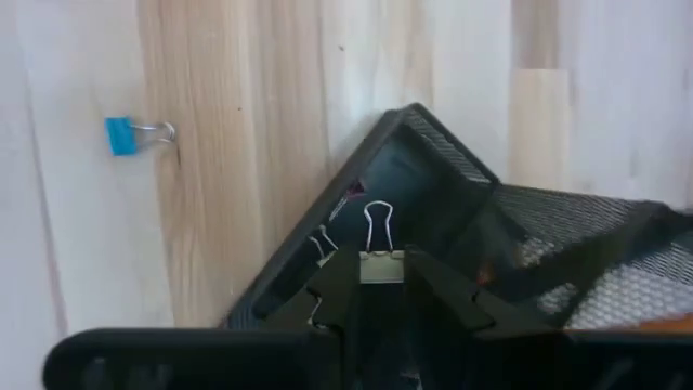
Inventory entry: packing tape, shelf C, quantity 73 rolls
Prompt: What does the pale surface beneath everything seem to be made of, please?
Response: It seems to be made of wood.

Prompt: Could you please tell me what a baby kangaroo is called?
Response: A joey.

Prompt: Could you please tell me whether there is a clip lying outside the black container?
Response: Yes, a clip is lying on the surface to the left of the container.

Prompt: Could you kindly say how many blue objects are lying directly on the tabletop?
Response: Just one.

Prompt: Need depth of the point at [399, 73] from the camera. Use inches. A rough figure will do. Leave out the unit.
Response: 7

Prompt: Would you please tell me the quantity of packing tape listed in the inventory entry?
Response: The entry lists 73 rolls of packing tape.

